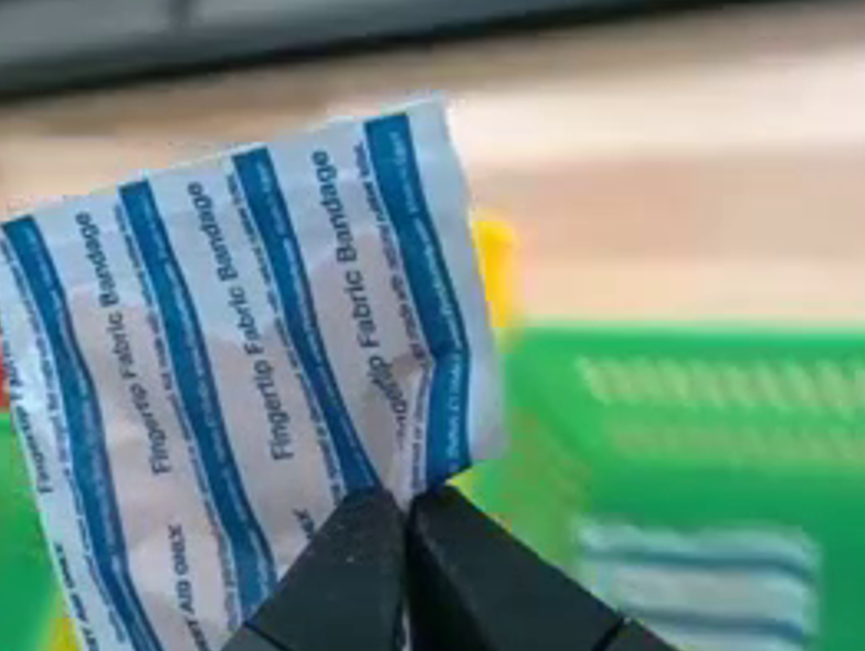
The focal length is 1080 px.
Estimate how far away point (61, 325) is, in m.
0.123
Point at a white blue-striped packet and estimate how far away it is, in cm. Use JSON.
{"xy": [236, 302], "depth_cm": 11.9}
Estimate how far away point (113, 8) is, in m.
2.208
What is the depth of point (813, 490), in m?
0.274
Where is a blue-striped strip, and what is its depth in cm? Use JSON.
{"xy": [87, 470], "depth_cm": 12.7}
